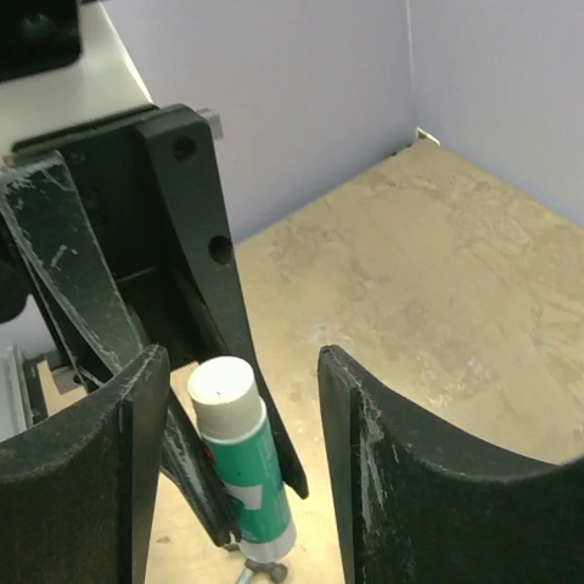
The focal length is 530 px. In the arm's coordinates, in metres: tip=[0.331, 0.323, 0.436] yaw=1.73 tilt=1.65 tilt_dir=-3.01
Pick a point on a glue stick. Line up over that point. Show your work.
Glue stick: at (230, 408)
Going straight down, the gripper lands at: (242, 392)
Error right in the image ≈ 0.000 m
Error up in the image ≈ -0.012 m
Image right, in the arm's axes = (cos(yaw), sin(yaw)) = (cos(1.73), sin(1.73)) = (-0.159, 0.987)
Image up, in the arm's axes = (-sin(yaw), cos(yaw)) = (-0.987, -0.159)
Move = error right * image right + error up * image up = 0.000 * (-0.159, 0.987) + (-0.012) * (-0.987, -0.159) = (0.012, 0.002) m
Goal = tip + move = (0.331, 0.323) + (0.012, 0.002) = (0.343, 0.325) m
Length of the move = sqrt(0.012^2 + 0.002^2) = 0.012 m
Lined up before the move (within 0.02 m)? 0.012 < 0.02, so yes
